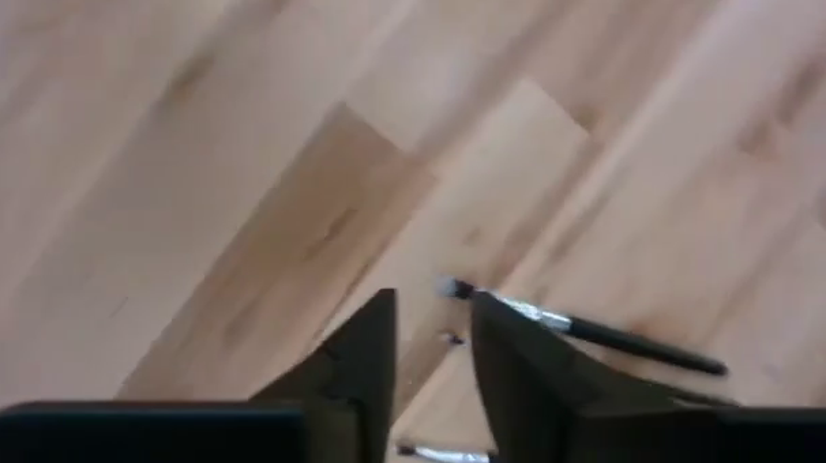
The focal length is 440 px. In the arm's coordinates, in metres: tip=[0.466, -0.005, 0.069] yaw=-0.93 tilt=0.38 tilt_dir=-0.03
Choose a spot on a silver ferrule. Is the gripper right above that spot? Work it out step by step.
Silver ferrule: at (461, 459)
Where the gripper would land: (385, 286)
Offset right in the picture ≈ 0.033 m
Offset up in the picture ≈ -0.073 m
Picture right, in the arm's axes = (cos(yaw), sin(yaw)) = (cos(-0.93), sin(-0.93)) = (0.598, -0.802)
Picture up, in the arm's axes = (-sin(yaw), cos(yaw)) = (0.802, 0.598)
Move = offset right × picture right + offset up × picture up = 0.033 × (0.598, -0.802) + (-0.073) × (0.802, 0.598) = (-0.039, -0.070) m
Goal = tip + move = (0.466, -0.005) + (-0.039, -0.070) = (0.427, -0.075) m
Distance to move = √((-0.039)² + (-0.070)²) = 0.080 m
Lined up (within 0.02 m)? 0.080 ≥ 0.02, so no
